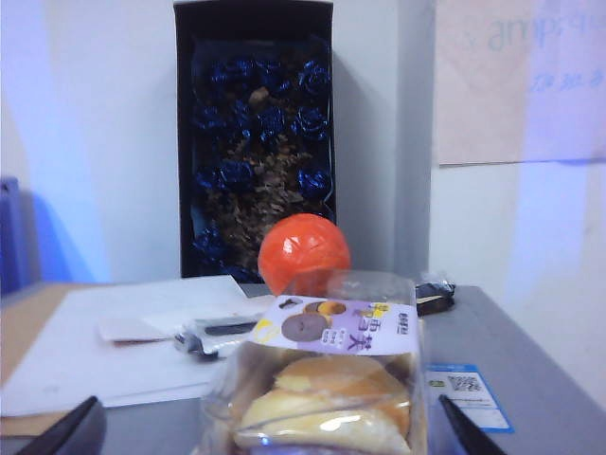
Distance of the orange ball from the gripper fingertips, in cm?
The straight-line distance between the gripper tips and the orange ball is 23.8 cm.
